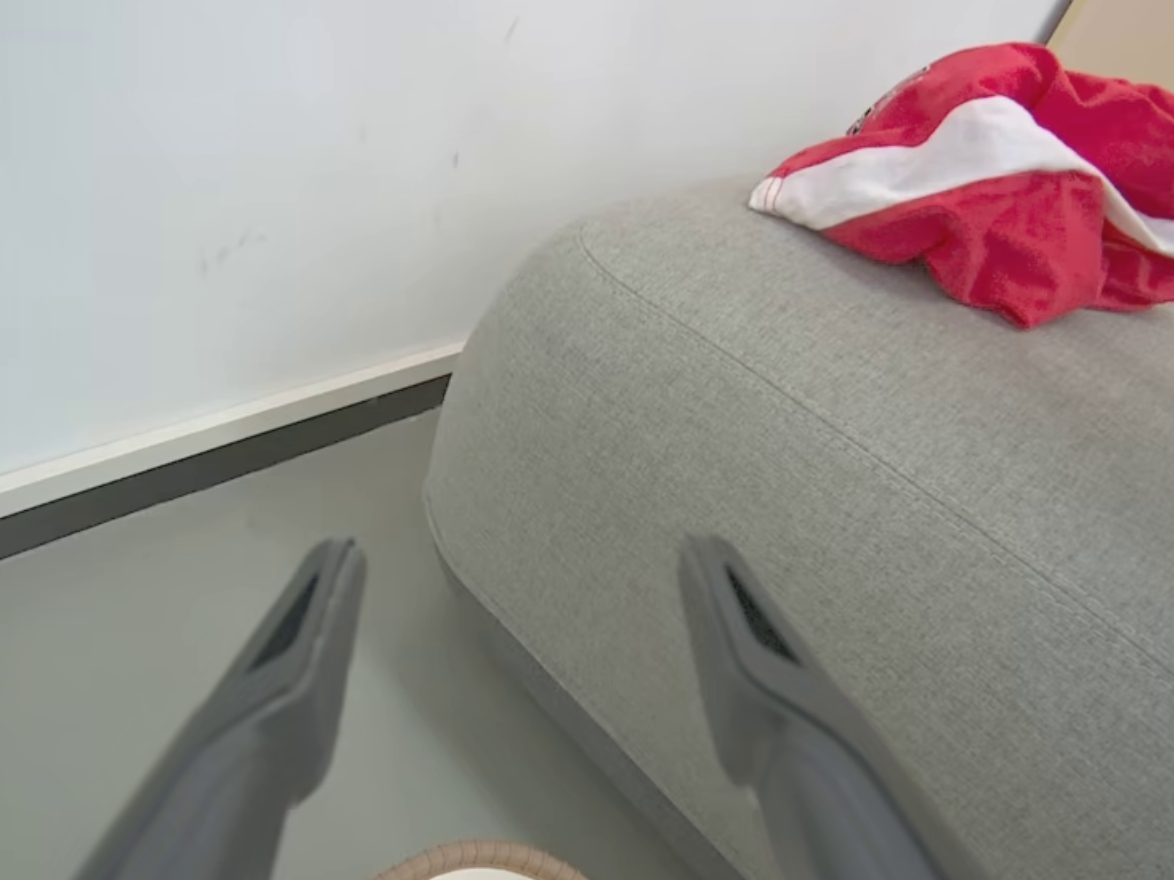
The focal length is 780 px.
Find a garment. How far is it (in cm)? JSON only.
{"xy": [1019, 172], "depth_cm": 34.0}
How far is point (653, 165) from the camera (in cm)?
81.2
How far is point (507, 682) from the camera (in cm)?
59.0
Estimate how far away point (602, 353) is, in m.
0.385
